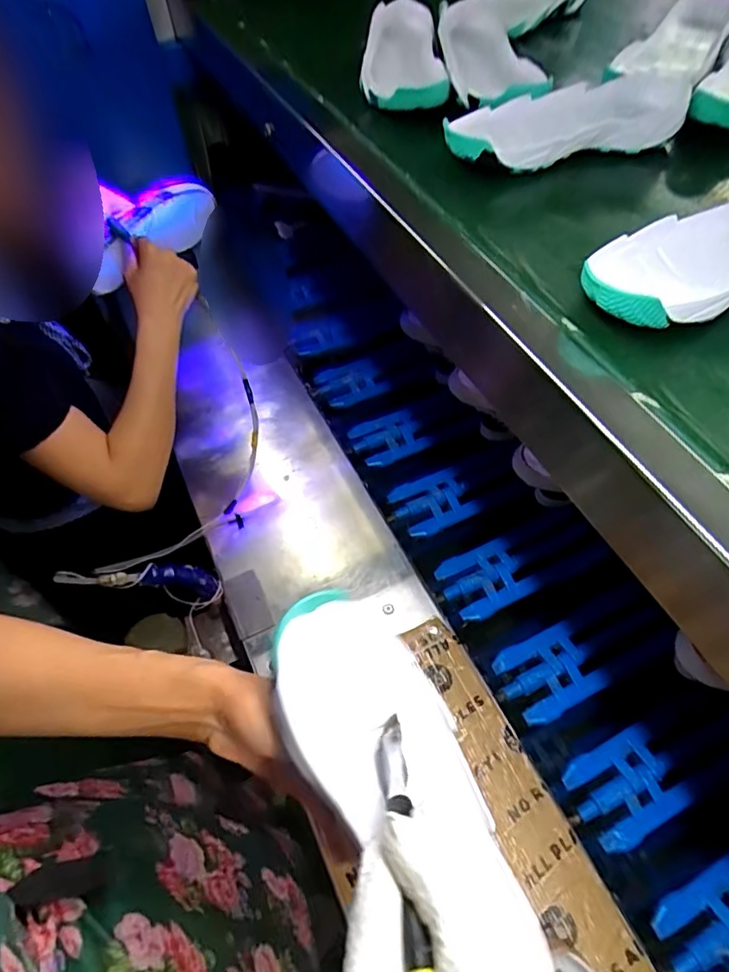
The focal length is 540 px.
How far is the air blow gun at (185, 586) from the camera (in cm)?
64.1
